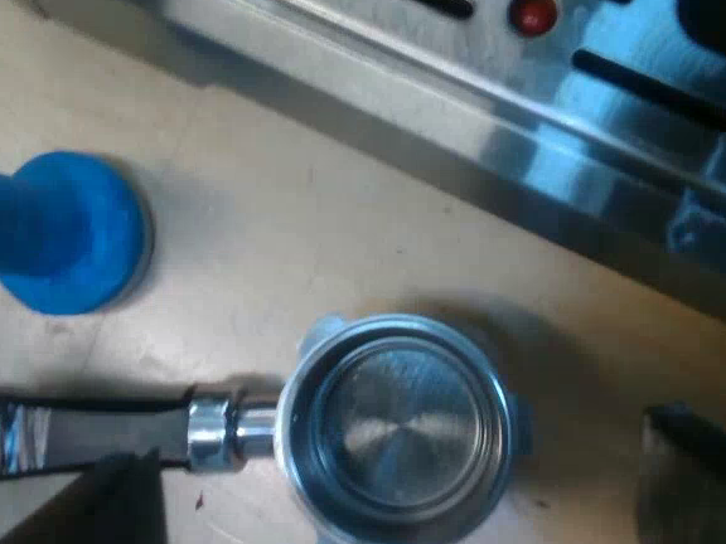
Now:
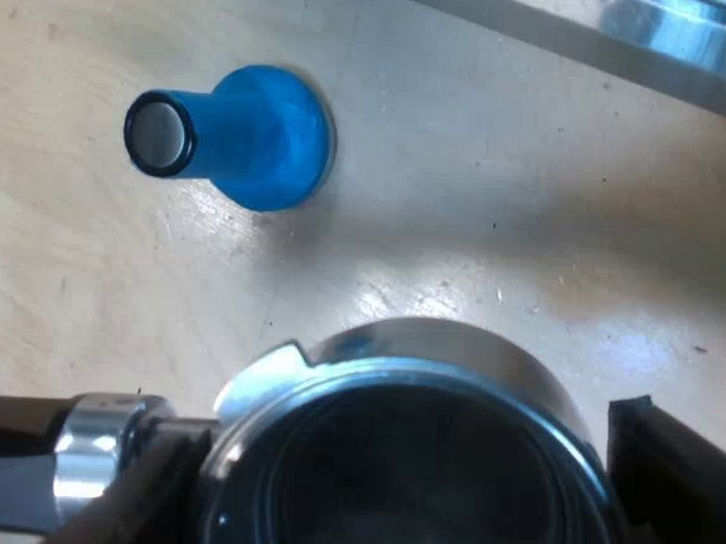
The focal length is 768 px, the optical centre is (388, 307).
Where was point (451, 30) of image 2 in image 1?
[289, 137]
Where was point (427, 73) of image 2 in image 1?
[261, 179]
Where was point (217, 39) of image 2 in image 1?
[27, 119]
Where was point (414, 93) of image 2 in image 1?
[244, 198]
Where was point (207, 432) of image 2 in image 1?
on the gripper
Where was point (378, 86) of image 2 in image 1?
[206, 187]
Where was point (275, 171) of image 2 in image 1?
[71, 268]
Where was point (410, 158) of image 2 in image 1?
[235, 267]
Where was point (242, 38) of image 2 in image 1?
[56, 121]
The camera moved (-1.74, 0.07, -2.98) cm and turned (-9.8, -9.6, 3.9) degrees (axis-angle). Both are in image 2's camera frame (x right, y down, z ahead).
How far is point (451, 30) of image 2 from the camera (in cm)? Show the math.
Match in image 1: (289, 137)
Lens distortion: small
With the camera's turn undone = (289, 137) rotated by (9.8, 9.6, -3.9) degrees = (400, -2)
Parallax in x = 400 - 451 = -51 px
Pixels from centre = 400 - 388 = 12 px
Depth = (focal length · move right - pixels from centre · move ahead) / parallax = (768 · (-1.74) - 12 · (-2.98)) / (-51) = (-1336.32 - (-35.76)) / (-51) = -1300.56 / (-51) = 25.5 cm
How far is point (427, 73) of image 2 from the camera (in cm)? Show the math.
Match in image 1: (261, 179)
Lens distortion: small
With the camera's turn undone = (261, 179) rotated by (9.8, 9.6, -3.9) degrees = (375, 46)
Parallax in x = 375 - 427 = -52 px
Pixels from centre = 375 - 388 = -13 px
Depth = (focal length · move right - pixels from centre · move ahead) / parallax = (768 · (-1.74) - (-13) · (-2.98)) / (-52) = (-1336.32 - 38.74) / (-52) = -1375.06 / (-52) = 26.4 cm
